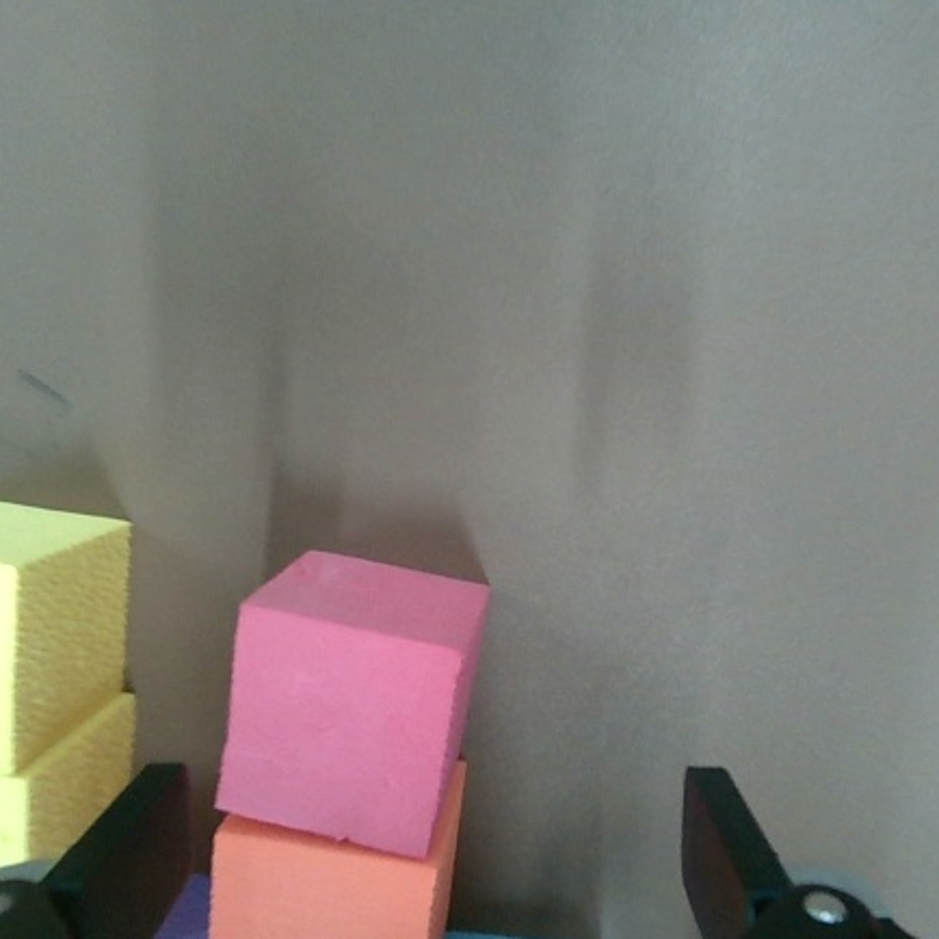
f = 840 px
Query: To get the tool pointing straight at the pink block at <355, 656>, which way do I go and by how much?
Result: Left by 0.023 m, up by 0.018 m
Query: does the orange block at <321, 922> fall within 0.13 m of gripper tips
Result: Yes
Query: What forward advance puts the fingertips level with the pink block at <355, 656>?
Result: About 0.049 m
